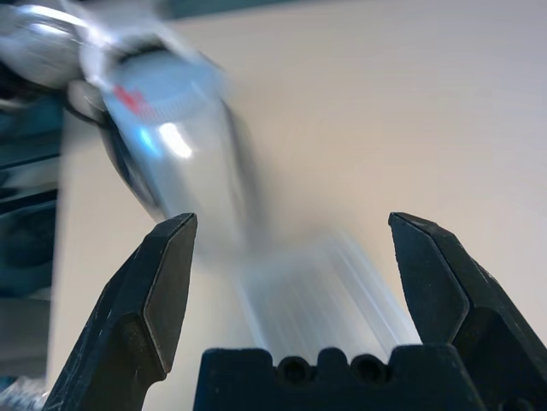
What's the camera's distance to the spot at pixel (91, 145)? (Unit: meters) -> About 0.416 m.
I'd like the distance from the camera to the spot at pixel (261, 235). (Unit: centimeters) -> About 32.1 cm.
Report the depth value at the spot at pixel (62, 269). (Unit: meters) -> About 0.297 m.
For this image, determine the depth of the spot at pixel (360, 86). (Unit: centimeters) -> About 49.3 cm.
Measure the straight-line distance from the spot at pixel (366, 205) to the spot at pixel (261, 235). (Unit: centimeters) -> About 11.1 cm.
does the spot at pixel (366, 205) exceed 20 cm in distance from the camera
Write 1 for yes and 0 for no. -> 1
